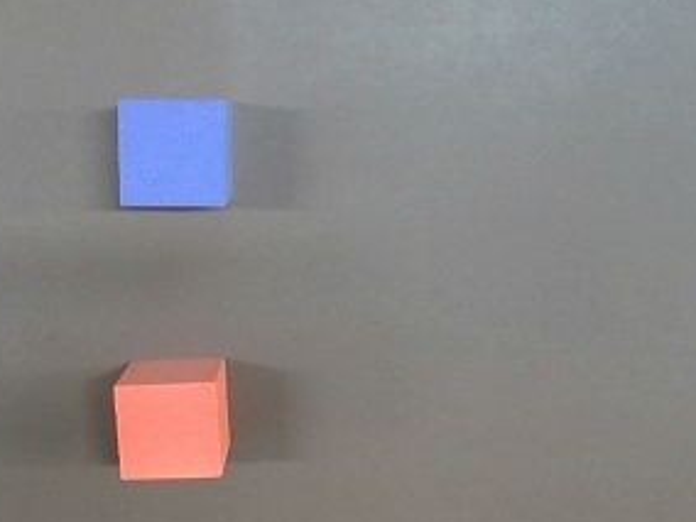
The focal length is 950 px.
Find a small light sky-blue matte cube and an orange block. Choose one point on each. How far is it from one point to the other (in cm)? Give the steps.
Small light sky-blue matte cube: pixel (177, 143), depth ≈ 53.3 cm
Orange block: pixel (172, 400), depth ≈ 56.6 cm
Gap in the image plane ≈ 14.8 cm
Depth gap = 56.6 − 53.3 = 3.3 cm
Total distance = √(gap in the image plane² + depth gap²) = √(14.8² + 3.3²) = 15.2 cm
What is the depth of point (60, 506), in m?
0.64
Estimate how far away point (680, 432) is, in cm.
63.5
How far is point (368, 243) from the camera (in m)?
0.61
